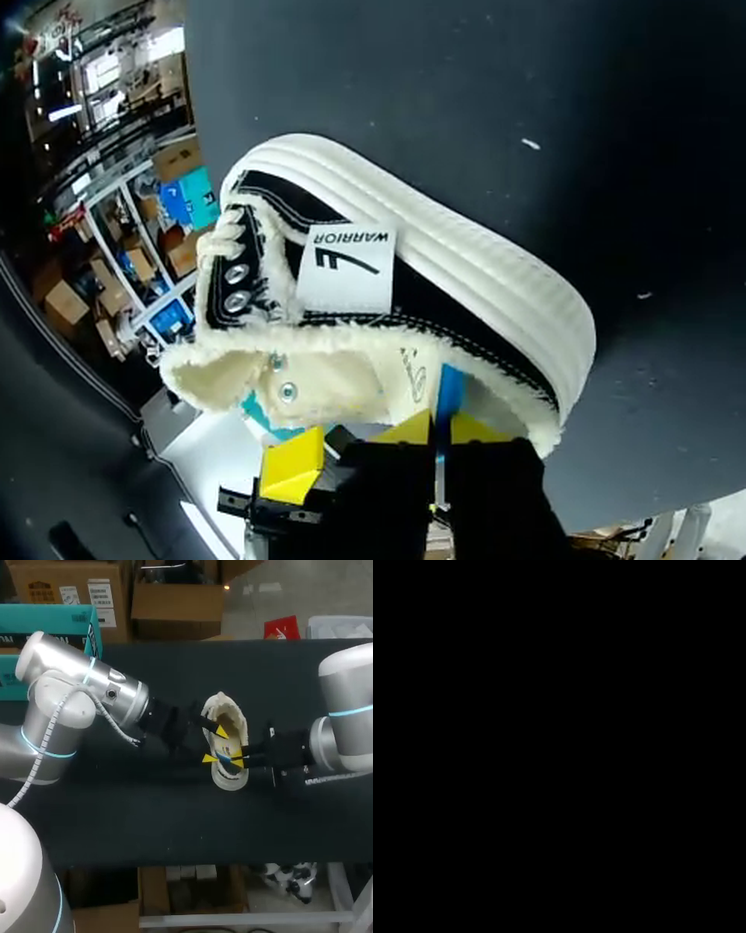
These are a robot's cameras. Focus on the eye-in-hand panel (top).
[request] How far off is pixel (584, 125) from whoever took this picture?
[reply] 6.9cm.
[request] How far is the fleece-lined shoe located at (460, 280) away from pixel (392, 281)?
[reply] 2.3cm.
[request] Please tell me the depth of the fleece-lined shoe located at (460, 280) as seen from the camera.
[reply] 10.5cm.
[request] How much distance lies between pixel (243, 460) and pixel (285, 125), point to point?
[reply] 399.0cm.
[request] Pixel (285, 125) — depth?
[reply] 19.3cm.
[request] Work out how far pixel (276, 166) is from the camera's viewpoint.
[reply] 15.7cm.
